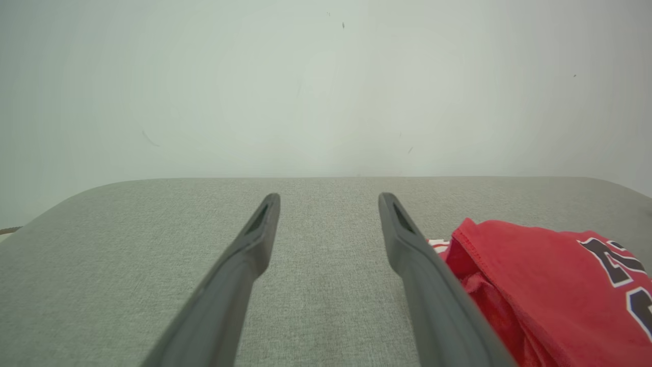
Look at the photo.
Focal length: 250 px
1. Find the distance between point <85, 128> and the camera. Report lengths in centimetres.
About 47.6 centimetres from the camera.
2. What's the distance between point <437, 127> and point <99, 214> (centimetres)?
About 60.2 centimetres.
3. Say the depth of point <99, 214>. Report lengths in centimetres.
That's 29.3 centimetres.
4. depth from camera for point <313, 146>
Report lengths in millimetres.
It's 535 millimetres away.
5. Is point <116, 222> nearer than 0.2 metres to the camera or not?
No
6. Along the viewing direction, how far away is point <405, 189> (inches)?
Its depth is about 14.6 inches.
